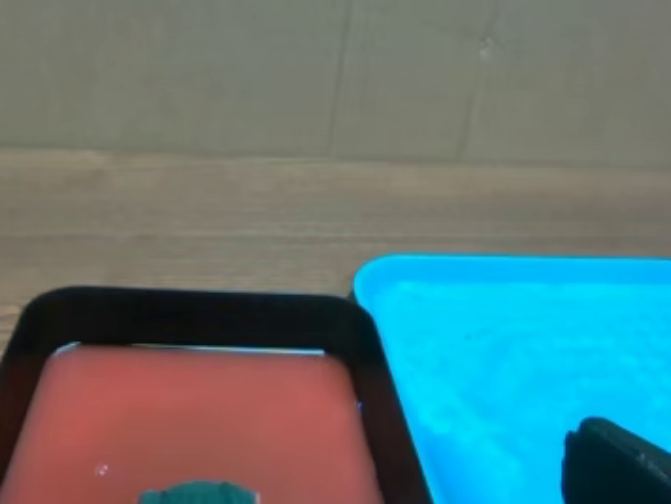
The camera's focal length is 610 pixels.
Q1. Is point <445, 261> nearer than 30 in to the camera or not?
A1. yep

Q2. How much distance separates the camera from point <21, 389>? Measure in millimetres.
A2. 281 mm

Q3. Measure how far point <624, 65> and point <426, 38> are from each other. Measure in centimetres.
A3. 21.7 cm

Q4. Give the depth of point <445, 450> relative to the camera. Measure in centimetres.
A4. 32.0 cm

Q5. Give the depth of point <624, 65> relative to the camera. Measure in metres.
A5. 0.650 m

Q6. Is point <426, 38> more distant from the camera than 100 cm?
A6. nope

